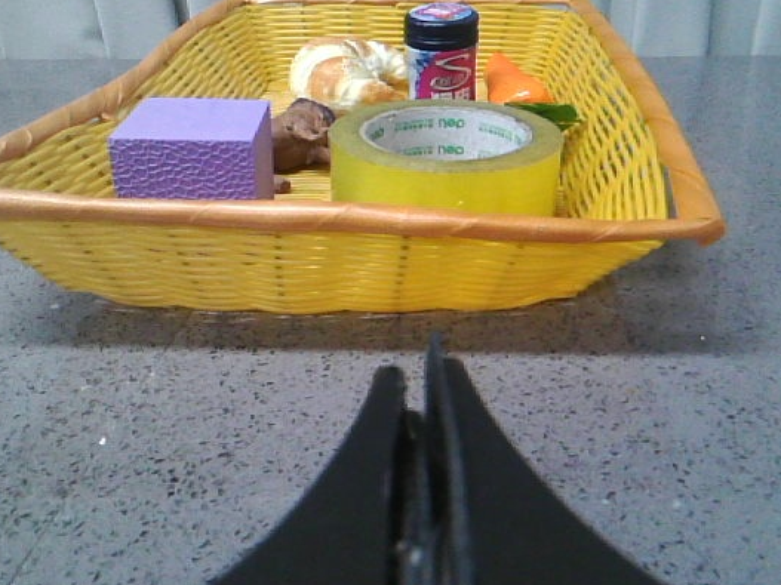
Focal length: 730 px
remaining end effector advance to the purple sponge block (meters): 0.210
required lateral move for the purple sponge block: left
